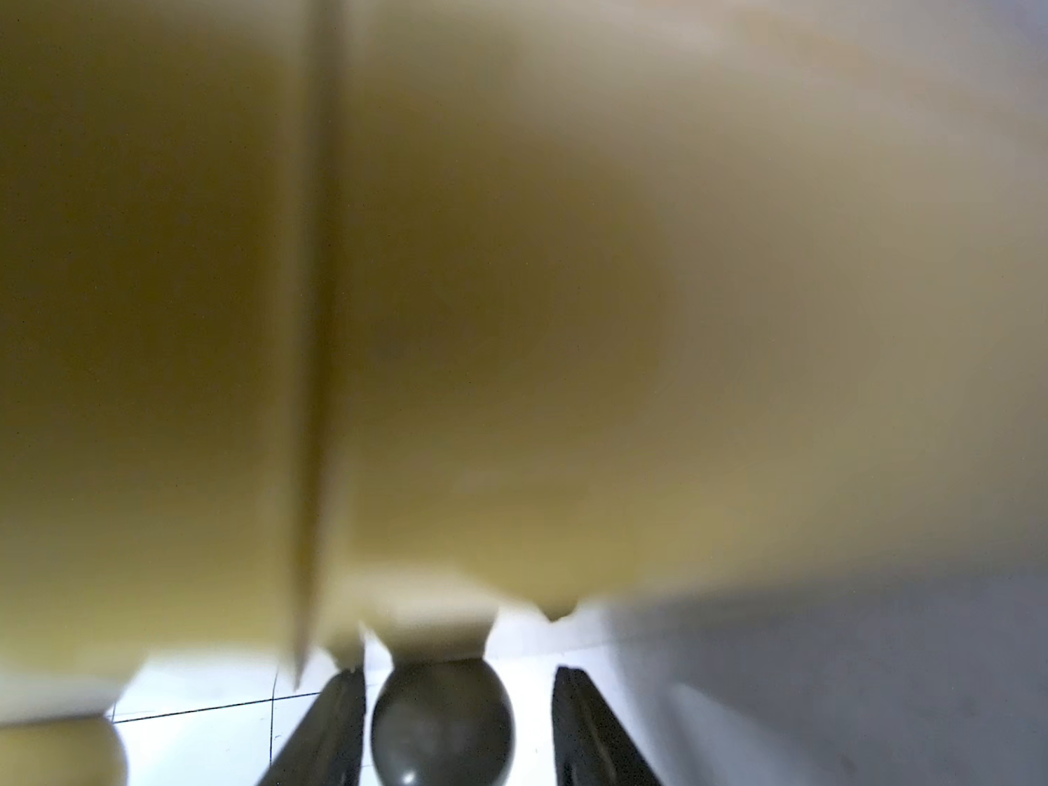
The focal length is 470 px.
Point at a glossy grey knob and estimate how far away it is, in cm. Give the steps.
Position in the image: (440, 744)
Opposite edges: (371, 749), (513, 738)
Span in pixels = √((513 − 371)² + (749 − 738)²) = 142 px
Actual span ≈ 2.6 cm
Depth = focal length × actual span ÷ span in pixels = 470 × 2.6 ÷ 142 = 8.6 cm
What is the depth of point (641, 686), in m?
0.091
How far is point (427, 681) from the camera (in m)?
0.088
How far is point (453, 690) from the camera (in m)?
0.087
